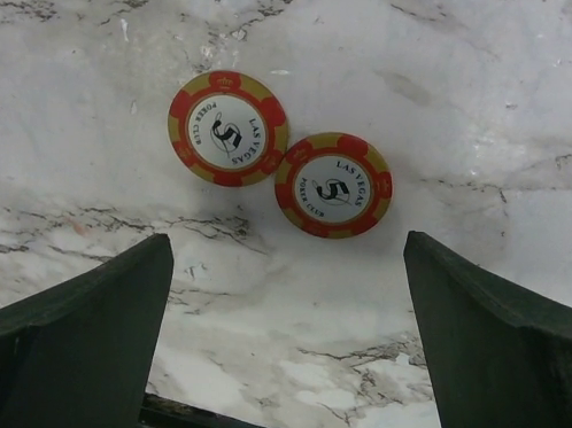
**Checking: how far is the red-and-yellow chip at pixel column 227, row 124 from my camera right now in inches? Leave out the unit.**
5.8

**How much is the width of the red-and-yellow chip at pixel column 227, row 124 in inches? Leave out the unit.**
1.6

